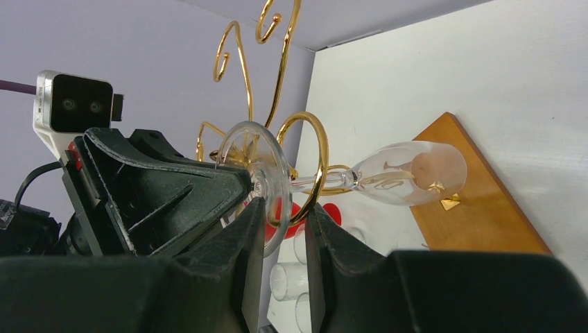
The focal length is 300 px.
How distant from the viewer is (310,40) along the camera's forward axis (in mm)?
710

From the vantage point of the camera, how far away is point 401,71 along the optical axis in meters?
0.521

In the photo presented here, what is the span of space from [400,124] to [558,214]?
248mm

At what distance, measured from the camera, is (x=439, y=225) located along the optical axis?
1.335ft

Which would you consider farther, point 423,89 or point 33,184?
point 33,184

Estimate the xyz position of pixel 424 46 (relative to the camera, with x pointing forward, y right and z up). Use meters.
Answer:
(0.488, 0.216, 0.196)

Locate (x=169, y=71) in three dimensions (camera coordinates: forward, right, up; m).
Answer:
(0.603, -0.246, 0.191)

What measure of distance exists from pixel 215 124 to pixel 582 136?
0.593 meters

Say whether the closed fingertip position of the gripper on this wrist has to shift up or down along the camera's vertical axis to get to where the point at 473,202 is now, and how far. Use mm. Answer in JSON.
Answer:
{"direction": "down", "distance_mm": 27}

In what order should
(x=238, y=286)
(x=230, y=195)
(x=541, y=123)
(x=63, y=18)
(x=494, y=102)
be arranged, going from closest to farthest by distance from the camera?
1. (x=238, y=286)
2. (x=230, y=195)
3. (x=541, y=123)
4. (x=494, y=102)
5. (x=63, y=18)

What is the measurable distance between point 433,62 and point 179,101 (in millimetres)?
480

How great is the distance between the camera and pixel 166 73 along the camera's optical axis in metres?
0.600

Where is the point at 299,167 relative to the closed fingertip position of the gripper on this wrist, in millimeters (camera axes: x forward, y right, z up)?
(604, 23, 14)

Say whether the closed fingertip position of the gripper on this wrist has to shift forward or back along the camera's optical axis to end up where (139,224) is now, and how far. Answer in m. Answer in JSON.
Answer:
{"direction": "forward", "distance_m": 0.030}

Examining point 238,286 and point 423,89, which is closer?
point 238,286

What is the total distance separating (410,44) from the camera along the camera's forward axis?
510 millimetres

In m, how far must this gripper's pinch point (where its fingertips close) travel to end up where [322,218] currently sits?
0.041

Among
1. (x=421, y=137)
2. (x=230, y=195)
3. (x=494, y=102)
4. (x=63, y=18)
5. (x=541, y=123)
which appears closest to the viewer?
(x=230, y=195)

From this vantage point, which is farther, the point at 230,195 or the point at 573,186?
the point at 573,186

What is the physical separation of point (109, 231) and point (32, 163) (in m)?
0.463

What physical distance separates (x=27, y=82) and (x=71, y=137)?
1.362ft

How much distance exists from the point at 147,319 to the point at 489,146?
1.459 feet

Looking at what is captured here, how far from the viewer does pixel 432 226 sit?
41.4cm

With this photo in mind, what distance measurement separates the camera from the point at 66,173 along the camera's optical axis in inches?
7.61

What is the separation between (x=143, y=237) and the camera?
0.592 feet

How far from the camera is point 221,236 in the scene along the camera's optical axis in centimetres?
9.3

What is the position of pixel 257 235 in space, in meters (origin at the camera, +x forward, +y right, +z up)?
(0.109, -0.012, -0.025)
